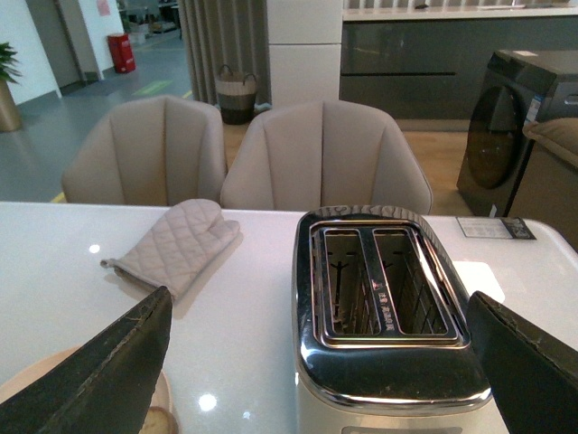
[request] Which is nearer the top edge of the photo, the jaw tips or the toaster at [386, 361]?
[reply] the jaw tips
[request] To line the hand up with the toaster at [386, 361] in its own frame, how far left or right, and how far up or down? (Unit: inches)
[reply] 2.5 in right; 5.8 in down
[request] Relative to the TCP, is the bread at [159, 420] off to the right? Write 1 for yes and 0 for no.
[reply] 0
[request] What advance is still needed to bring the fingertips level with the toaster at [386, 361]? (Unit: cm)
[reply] roughly 9.8 cm
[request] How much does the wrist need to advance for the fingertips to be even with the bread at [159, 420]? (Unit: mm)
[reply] roughly 136 mm
